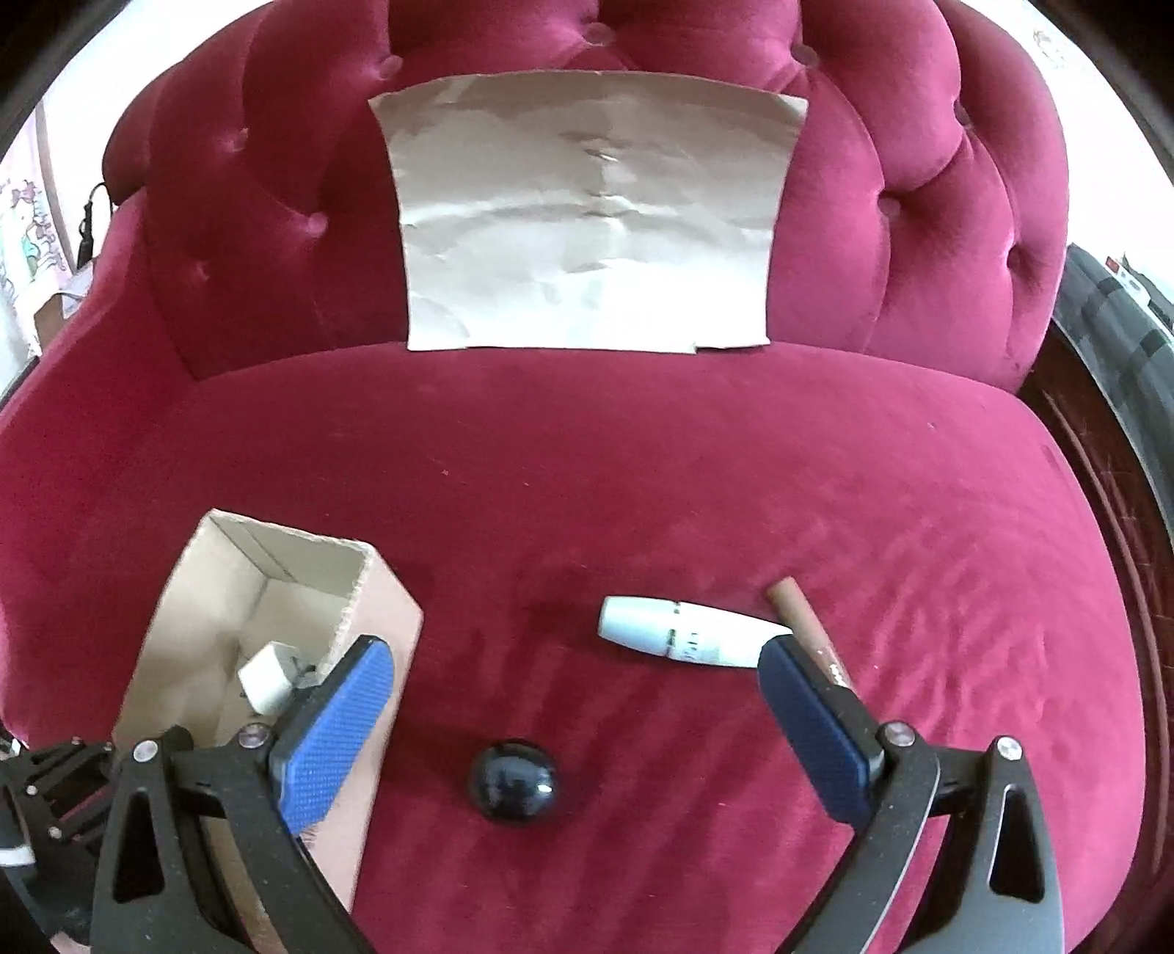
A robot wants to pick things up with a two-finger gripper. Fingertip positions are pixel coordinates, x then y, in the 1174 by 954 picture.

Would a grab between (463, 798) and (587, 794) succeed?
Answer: Yes

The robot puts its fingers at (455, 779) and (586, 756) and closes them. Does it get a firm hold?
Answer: Yes

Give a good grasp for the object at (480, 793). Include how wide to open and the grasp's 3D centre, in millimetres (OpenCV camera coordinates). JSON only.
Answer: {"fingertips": [[522, 718], [525, 845]], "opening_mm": 58, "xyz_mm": [-24, 116, 166]}

